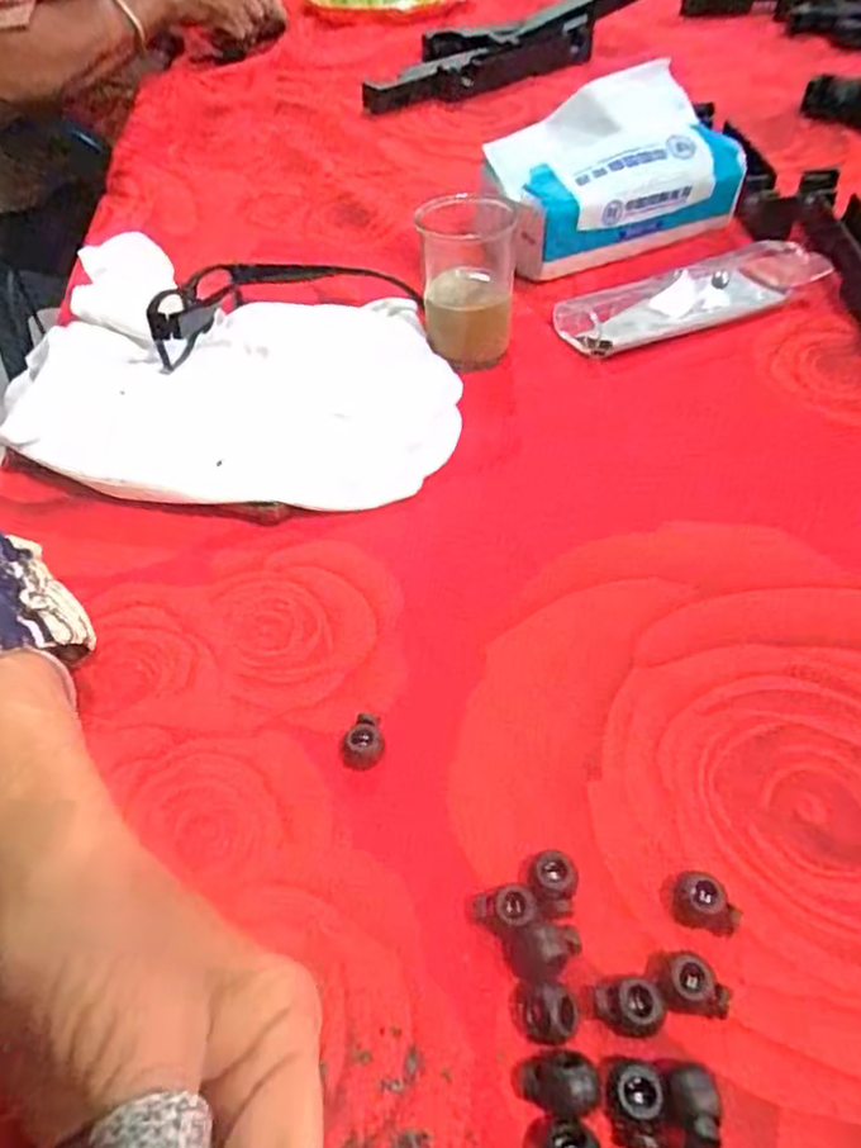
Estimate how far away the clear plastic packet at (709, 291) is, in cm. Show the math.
Endpoints: (561, 338), (823, 257)
Actual span ~ 16.4 cm
Span in the image = sqrt((823 - 561)**2 + (338 - 257)**2) = 274 px
Focal length ~ 730 px
Distance = focal length * actual span / span in the image = 730 * 16.4 / 274 = 43.7 cm
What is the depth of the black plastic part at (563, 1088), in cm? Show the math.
Endpoints: (516, 1083), (600, 1083)
Actual span ~ 2.2 cm
Span in the image = 600 - 516 = 84 px
Distance = focal length * actual span / span in the image = 730 * 2.2 / 84 = 19.1 cm
